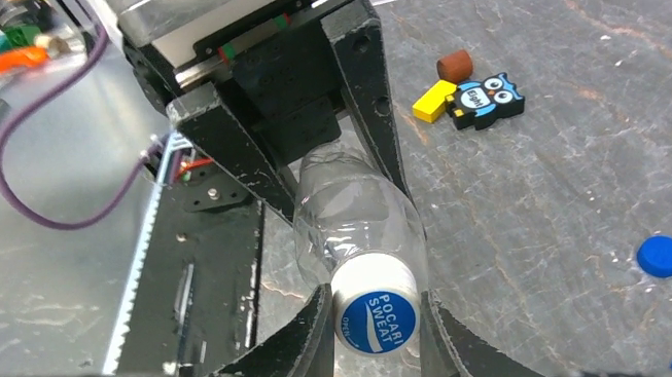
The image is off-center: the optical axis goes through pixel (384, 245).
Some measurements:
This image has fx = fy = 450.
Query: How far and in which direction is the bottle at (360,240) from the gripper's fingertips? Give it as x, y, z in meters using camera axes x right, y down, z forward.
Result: (-0.007, -0.018, 0.017)
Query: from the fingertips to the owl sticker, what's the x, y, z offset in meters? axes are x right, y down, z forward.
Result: (0.103, -0.159, 0.285)
